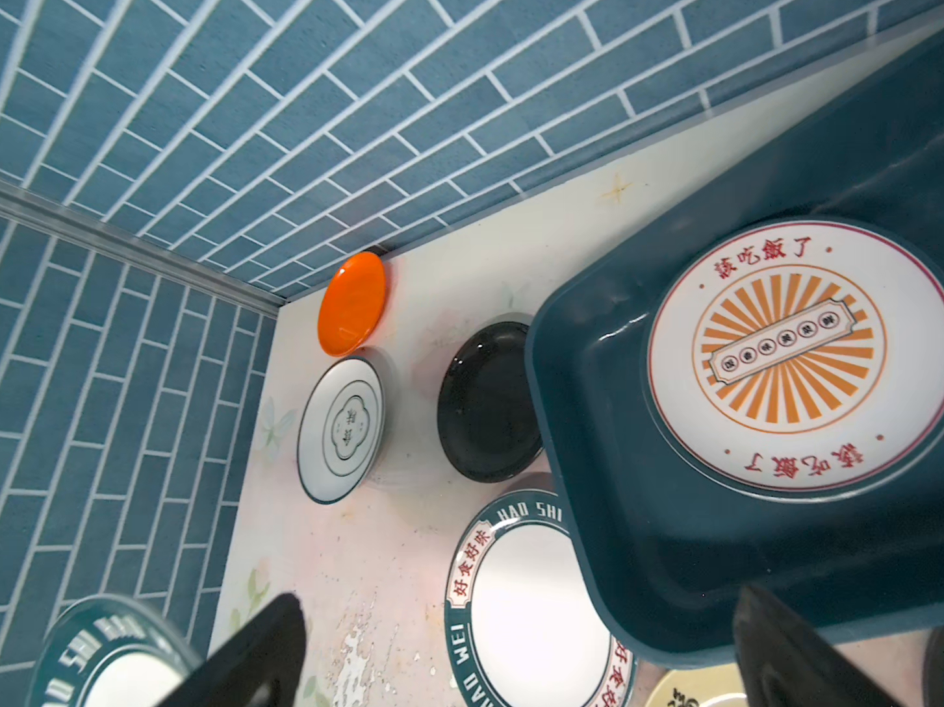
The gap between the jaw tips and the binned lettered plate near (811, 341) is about 11.2 in.
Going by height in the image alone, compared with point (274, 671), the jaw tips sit higher.
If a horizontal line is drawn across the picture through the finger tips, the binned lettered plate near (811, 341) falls above it.
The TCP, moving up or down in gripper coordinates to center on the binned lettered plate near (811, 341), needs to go 1.2 in down.
